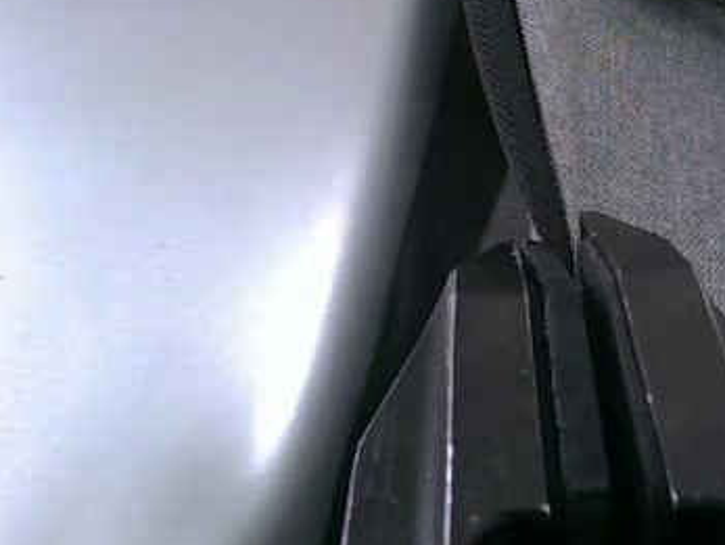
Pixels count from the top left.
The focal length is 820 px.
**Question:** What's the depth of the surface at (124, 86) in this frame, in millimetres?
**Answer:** Around 114 mm

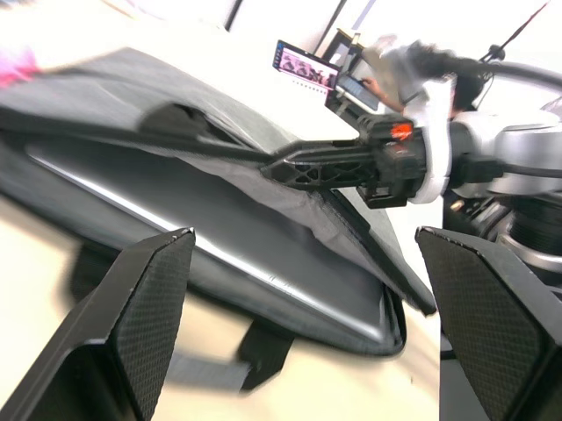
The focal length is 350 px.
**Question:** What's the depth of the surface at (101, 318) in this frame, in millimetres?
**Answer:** Around 60 mm

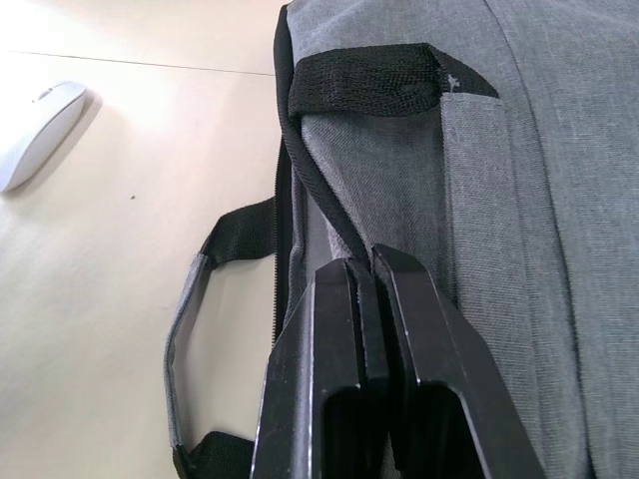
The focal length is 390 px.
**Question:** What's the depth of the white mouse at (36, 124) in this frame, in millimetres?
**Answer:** Around 300 mm

